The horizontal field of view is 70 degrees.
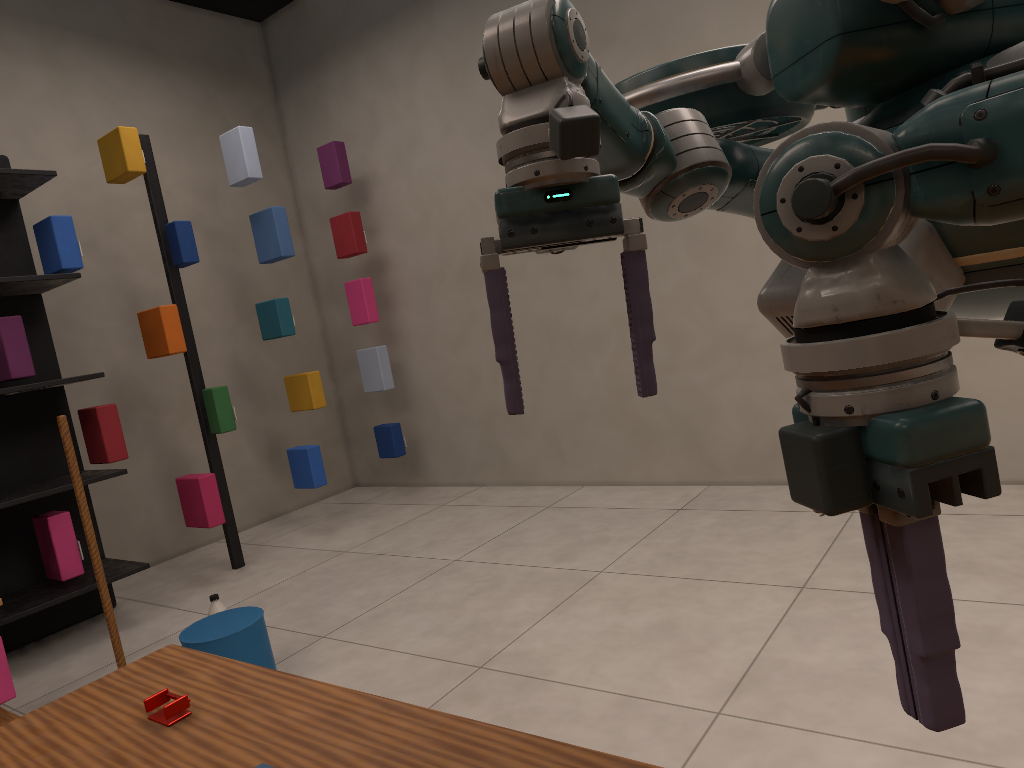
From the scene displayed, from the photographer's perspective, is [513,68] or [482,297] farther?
[482,297]

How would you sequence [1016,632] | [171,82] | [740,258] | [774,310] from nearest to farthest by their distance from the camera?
[774,310] → [1016,632] → [740,258] → [171,82]

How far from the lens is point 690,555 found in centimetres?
373.8

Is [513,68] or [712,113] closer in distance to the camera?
[513,68]

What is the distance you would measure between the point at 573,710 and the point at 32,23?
18.981 feet

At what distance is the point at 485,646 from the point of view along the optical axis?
123.21 inches

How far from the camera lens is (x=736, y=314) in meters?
4.606

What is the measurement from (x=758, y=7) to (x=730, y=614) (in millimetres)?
3375

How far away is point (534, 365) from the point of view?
18.350 ft

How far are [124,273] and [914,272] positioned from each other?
6118mm

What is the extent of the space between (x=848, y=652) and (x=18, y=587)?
4349mm

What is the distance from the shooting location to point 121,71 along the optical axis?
563.8 cm

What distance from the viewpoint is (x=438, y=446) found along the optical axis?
6.351m

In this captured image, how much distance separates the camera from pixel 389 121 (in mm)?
5998

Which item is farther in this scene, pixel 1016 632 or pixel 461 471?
pixel 461 471

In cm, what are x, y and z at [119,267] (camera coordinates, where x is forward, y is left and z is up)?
(549.6, 295.1, 87.6)

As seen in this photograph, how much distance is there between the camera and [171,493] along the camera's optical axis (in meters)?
5.659

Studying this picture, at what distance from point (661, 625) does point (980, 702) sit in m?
1.156

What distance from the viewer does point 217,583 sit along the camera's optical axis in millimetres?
4760

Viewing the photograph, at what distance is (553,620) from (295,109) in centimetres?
533.9

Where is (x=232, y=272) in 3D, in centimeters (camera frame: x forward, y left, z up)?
(624.4, 238.8, 95.3)

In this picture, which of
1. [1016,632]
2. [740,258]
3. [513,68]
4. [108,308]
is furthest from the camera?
[108,308]

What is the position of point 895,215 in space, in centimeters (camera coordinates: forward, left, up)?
(28.2, -14.8, 6.5)
